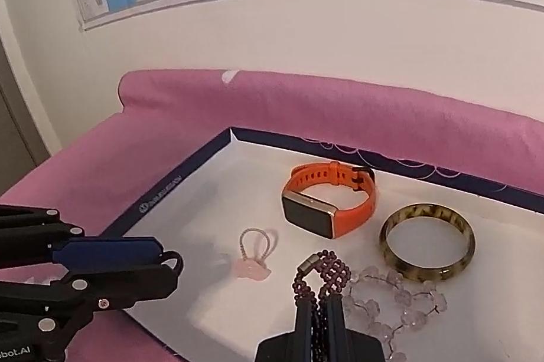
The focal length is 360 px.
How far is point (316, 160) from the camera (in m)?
0.287
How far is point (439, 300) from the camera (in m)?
0.195
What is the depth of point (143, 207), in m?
0.261
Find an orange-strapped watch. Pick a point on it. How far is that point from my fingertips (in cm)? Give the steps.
Where the fingertips would meet: at (318, 319), depth ≈ 12.9 cm
Orange-strapped watch: at (305, 211), depth ≈ 23.9 cm
Forward = object depth − fingertip depth = 23.9 − 12.9 = 11.0 cm
Right of the fingertips ≈ -0.7 cm
Down from the fingertips ≈ -4.2 cm
Total distance = √(forward² + right² + down²) = √(11.0² + (-0.7)² + (-4.2)²) = 11.8 cm
